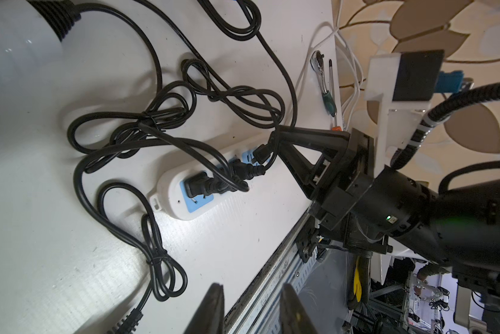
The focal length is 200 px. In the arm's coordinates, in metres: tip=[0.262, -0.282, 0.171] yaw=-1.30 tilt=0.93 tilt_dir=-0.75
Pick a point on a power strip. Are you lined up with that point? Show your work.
Power strip: at (170, 200)
Spot straight below the gripper: (134, 231)
Offset right in the image: about 0.021 m
Offset up in the image: about 0.028 m
Image right, in the arm's axes = (cos(yaw), sin(yaw)) = (cos(-1.30), sin(-1.30)) = (0.267, -0.964)
Image up, in the arm's axes = (-sin(yaw), cos(yaw)) = (0.964, 0.267)
Move = offset right * image right + offset up * image up = 0.021 * (0.267, -0.964) + 0.028 * (0.964, 0.267) = (0.033, -0.013) m
Goal = tip + move = (0.262, -0.282) + (0.033, -0.013) = (0.295, -0.295) m
Length of the move = sqrt(0.033^2 + (-0.013)^2) = 0.035 m
Lined up (within 0.02 m)? 0.035 >= 0.02, so no
